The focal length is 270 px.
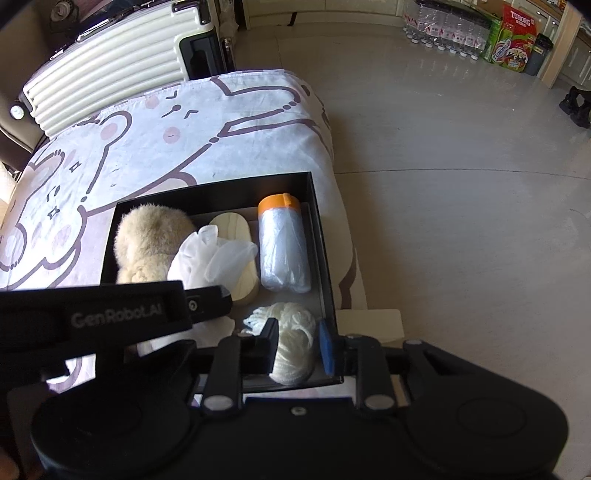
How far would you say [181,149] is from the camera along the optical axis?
1.143 feet

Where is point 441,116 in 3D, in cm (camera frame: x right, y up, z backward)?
(39.8, 39.5, -63.2)

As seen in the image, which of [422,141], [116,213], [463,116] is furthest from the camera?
[463,116]

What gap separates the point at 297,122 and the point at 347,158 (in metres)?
0.22

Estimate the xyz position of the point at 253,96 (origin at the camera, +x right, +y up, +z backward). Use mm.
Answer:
(-78, 264, -395)

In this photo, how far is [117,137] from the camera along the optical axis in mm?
382

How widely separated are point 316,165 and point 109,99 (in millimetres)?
485

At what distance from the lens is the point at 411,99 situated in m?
0.66

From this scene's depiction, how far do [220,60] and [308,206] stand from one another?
408 millimetres

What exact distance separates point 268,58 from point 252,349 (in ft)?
3.33

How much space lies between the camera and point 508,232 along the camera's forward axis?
1.575ft

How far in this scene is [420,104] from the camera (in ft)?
2.14

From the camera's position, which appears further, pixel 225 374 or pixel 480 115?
pixel 480 115

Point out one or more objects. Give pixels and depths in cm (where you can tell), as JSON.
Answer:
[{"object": "ribbed cream suitcase", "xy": [110, 69], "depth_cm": 34.6}, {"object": "pale tiled floor", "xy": [462, 184], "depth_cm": 53.1}, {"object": "green-and-red carton", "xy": [513, 36]}, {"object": "bed cover", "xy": [154, 148], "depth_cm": 35.6}]

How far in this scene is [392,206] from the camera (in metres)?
0.51

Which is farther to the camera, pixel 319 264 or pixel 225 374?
pixel 319 264

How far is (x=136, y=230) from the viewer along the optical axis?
0.21 m

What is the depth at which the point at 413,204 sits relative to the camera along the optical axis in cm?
50.8
